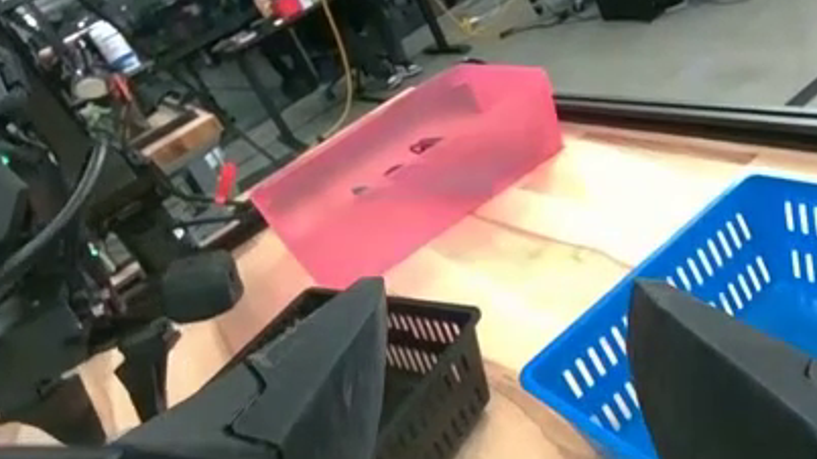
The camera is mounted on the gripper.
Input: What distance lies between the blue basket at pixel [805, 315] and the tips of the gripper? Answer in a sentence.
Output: The fingertips are 0.238m from the blue basket.
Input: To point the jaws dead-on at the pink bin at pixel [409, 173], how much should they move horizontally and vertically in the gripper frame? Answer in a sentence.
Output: It's 0.046m left and 0.102m down.
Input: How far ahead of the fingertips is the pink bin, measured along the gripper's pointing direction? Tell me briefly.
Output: About 0.380m, forward only.
